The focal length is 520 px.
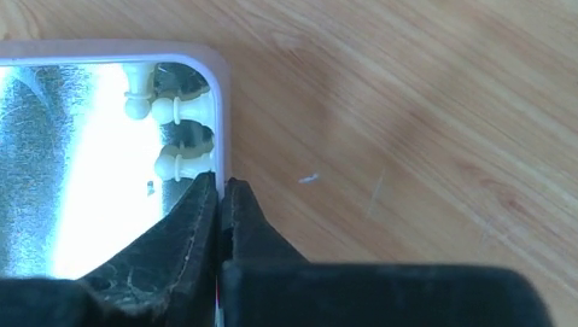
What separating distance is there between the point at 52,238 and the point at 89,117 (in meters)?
0.046

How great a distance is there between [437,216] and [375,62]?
0.176ft

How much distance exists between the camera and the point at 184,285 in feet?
0.238

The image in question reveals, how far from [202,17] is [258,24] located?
2.2cm

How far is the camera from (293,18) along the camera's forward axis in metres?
0.173

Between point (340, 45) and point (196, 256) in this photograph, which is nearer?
point (196, 256)

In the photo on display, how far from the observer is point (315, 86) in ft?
0.574

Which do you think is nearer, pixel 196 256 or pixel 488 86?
pixel 196 256

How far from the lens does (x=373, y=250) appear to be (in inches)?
7.12

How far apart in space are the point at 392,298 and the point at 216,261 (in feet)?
0.218

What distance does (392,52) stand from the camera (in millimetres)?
167

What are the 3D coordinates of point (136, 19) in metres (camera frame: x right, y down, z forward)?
(-0.057, -0.054, 0.187)

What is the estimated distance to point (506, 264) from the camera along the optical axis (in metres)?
0.171

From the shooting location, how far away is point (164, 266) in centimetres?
8.1

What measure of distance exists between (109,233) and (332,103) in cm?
9.1

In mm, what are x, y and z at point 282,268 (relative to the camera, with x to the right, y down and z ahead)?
(0, 7, 35)

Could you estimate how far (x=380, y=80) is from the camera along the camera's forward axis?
0.556 ft

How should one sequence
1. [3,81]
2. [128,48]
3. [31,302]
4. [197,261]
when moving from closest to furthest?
[31,302]
[197,261]
[128,48]
[3,81]

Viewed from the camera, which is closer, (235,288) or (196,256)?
(235,288)

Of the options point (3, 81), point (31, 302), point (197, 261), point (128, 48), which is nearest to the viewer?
point (31, 302)

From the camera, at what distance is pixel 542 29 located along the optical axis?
155 mm

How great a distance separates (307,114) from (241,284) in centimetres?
14.6

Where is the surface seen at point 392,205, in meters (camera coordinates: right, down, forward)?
(0.034, 0.014, 0.176)
